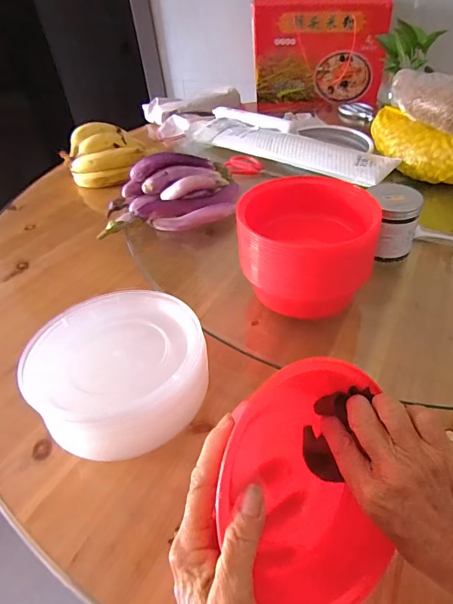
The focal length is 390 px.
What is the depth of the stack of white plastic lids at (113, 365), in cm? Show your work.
Edge pixels: (17, 375), (209, 375)
Actual size ≈ 21.1 cm
Size in the image = 209 − 17 = 192 px
Distance = focal length × actual size ÷ size in the image = 390 × 21.1 ÷ 192 = 42.9 cm
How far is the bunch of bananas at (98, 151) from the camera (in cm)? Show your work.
Edge pixels: (61, 154), (145, 154)
Actual size ≈ 18.8 cm
Size in the image = 145 − 61 = 84 px
Distance = focal length × actual size ÷ size in the image = 390 × 18.8 ÷ 84 = 87.3 cm
